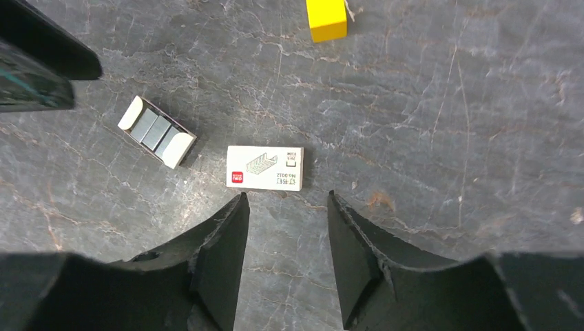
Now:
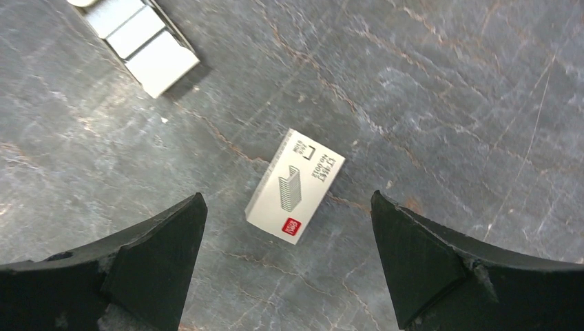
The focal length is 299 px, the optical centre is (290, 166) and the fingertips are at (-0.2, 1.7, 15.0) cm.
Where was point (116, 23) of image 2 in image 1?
[145, 131]
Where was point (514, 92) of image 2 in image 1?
[433, 84]
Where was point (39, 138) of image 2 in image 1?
[119, 213]
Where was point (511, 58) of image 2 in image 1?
[418, 61]
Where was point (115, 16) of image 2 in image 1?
[144, 128]
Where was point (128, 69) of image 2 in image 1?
[157, 156]
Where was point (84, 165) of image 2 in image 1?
[145, 224]
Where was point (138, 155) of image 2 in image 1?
[174, 209]
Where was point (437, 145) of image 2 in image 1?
[383, 144]
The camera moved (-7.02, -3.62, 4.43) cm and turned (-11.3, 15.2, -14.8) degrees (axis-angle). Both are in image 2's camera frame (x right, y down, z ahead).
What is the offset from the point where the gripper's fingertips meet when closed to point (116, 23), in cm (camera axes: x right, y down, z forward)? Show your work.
Match in image 1: (145, 131)
Lens distortion: small
With the camera's turn undone = (145, 131) rotated by (11.3, -15.2, 14.8) degrees = (43, -2)
Shift in x = 43 − 116 = -73 px
Pixels from centre = 43 − 290 = -247 px
Depth = (focal length × move right − pixels from centre × move ahead) / shift = (299 × (-7.02) − (-247) × 4.43) / (-73) = (-2098.98 − (-1094.21)) / (-73) = -1004.77 / (-73) = 13.8 cm
Right of the camera = (x − centre x) × depth / focal length = (116 − 290) × 13.8 / 299 = -8.0 cm
Down from the camera = (y − centre y) × depth / focal length = (23 − 166) × 13.8 / 299 = -6.6 cm
From the fingertips = (right, down, depth) − fingertips = (-8.0, -6.6, 13.8) − (-0.2, 1.7, 15.0) = (-7.8, -8.3, -1.2) cm
Between the fingers? no
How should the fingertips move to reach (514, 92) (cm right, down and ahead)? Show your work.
Match in image 1: (433, 84)
Lens distortion: small
With the camera's turn undone = (433, 84) rotated by (11.3, -15.2, 14.8) degrees = (373, 57)
Shift in x = 373 − 514 = -141 px
Pixels from centre = 373 − 290 = 83 px
Depth = (focal length × move right − pixels from centre × move ahead) / shift = (299 × (-7.02) − 83 × 4.43) / (-141) = (-2098.98 − 367.69) / (-141) = -2466.67 / (-141) = 17.5 cm
Right of the camera ≈ 13.3 cm
Down from the camera ≈ -4.4 cm
From the fingertips = (right, down, depth) − fingertips = (13.3, -4.4, 17.5) − (-0.2, 1.7, 15.0) = (13.5, -6.1, 2.5) cm
Between the fingers? no
